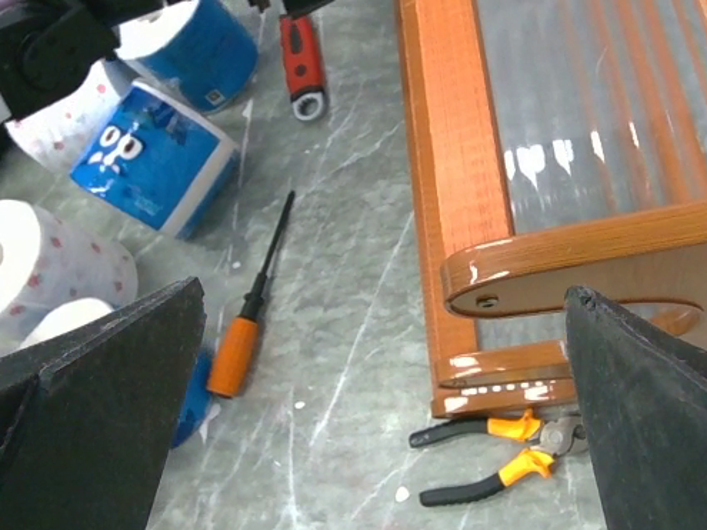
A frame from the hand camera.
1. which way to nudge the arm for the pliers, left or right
Right.
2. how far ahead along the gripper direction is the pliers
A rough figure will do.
About 8 centimetres.
